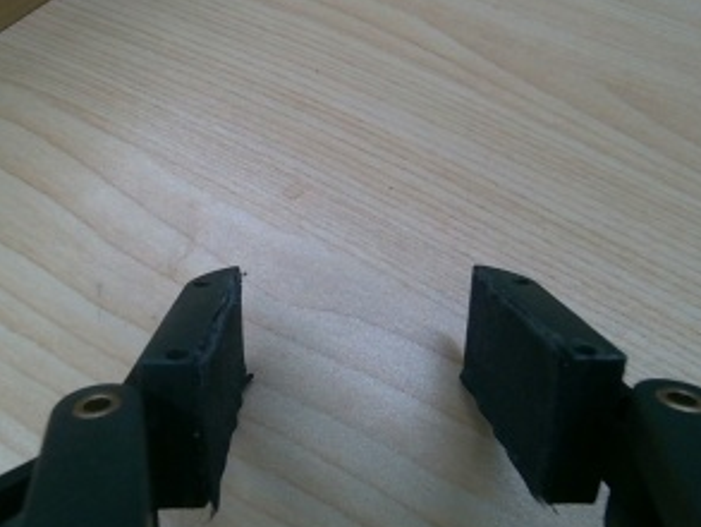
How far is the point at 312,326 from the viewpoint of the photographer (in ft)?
0.378

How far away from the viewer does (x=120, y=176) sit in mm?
134

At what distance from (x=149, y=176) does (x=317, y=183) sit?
0.045 m

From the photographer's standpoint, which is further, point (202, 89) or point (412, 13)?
point (412, 13)

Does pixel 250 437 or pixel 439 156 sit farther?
pixel 439 156

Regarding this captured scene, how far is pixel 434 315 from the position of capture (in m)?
0.119

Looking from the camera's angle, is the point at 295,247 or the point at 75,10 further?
the point at 75,10

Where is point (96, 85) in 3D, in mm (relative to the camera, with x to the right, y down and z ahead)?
(-77, -54, 152)

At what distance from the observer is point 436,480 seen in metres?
0.100

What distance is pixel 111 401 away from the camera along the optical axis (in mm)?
62

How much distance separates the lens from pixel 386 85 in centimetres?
15.9

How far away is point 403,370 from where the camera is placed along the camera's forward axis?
0.365ft

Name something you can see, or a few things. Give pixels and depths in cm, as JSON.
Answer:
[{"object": "tabletop", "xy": [350, 329], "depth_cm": 11.6}]

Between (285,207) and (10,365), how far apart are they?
7.2 cm

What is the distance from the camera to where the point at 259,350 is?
0.111 metres

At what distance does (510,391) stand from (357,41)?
0.130m

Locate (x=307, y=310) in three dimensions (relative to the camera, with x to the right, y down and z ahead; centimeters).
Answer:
(-1.0, 1.1, 11.7)
